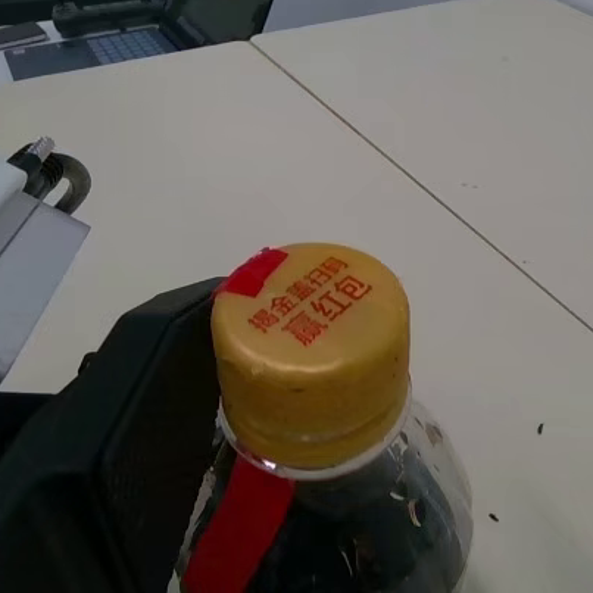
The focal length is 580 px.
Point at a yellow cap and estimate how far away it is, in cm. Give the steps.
Location: (311, 320)
Edges: (310, 244), (310, 468)
Apparent size = 468 − 244 = 224 px
Actual size ≈ 3.3 cm
Depth = focal length × actual size / apparent size = 580 × 3.3 / 224 = 8.5 cm
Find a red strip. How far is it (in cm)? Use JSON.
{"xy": [249, 277], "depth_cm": 8.2}
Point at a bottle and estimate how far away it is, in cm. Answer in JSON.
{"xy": [308, 511], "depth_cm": 9.0}
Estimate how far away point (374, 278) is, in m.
0.081
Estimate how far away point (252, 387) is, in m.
0.077
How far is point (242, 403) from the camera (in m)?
0.079
